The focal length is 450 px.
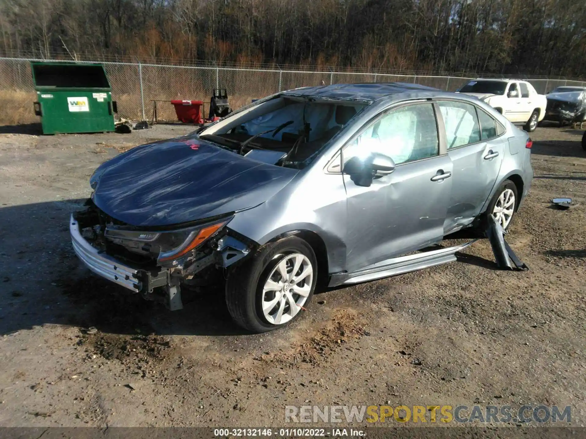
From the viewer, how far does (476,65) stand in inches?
1569

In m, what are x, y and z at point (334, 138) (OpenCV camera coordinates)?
(0.33, -0.66, 3.64)

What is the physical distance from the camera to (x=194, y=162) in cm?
374

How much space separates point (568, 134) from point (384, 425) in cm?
1733

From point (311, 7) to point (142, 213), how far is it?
138 ft

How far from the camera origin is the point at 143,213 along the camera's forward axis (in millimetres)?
3145

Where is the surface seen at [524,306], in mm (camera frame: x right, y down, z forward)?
(2032, 768, 3951)

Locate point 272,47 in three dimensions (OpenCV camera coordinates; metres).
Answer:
(-1.79, -14.96, 39.16)

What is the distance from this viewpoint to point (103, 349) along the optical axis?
312 centimetres

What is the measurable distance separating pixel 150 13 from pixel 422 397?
43.1m

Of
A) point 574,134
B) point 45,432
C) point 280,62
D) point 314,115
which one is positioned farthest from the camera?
point 280,62

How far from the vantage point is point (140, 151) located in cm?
430

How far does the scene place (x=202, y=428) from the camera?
249cm

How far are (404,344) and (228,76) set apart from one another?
16.3m

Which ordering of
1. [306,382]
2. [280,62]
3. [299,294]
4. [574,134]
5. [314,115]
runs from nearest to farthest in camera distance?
[306,382], [299,294], [314,115], [574,134], [280,62]

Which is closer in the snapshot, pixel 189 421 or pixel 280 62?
pixel 189 421

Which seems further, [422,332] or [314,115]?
[314,115]

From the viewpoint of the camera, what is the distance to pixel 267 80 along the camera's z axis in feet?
61.1

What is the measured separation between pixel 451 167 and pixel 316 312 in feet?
6.35

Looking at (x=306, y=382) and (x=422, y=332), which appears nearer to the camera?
(x=306, y=382)

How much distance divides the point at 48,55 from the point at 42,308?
23.5 m

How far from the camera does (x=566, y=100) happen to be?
17953 millimetres

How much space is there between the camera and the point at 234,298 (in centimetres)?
312
